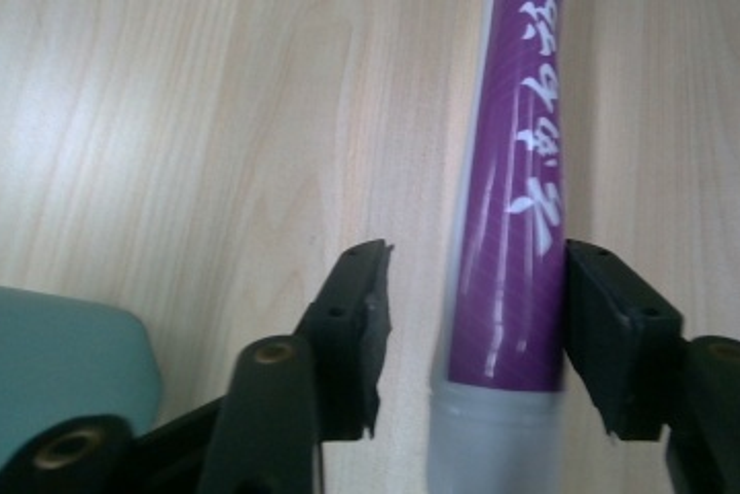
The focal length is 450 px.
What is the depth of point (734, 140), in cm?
16.5
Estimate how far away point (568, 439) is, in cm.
15.7
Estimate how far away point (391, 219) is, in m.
0.18
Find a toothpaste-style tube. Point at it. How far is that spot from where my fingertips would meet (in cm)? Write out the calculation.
Where the fingertips would meet: pixel (467, 276), depth ≈ 11.4 cm
Toothpaste-style tube: pixel (498, 373), depth ≈ 8.9 cm
Forward = object depth - fingertip depth = 8.9 - 11.4 = -2.5 cm
Right of the fingertips ≈ 0.4 cm
Down from the fingertips ≈ 1.8 cm
Distance = sqrt(forward^2 + right^2 + down^2) = sqrt((-2.5)^2 + 0.4^2 + 1.8^2) = 3.1 cm
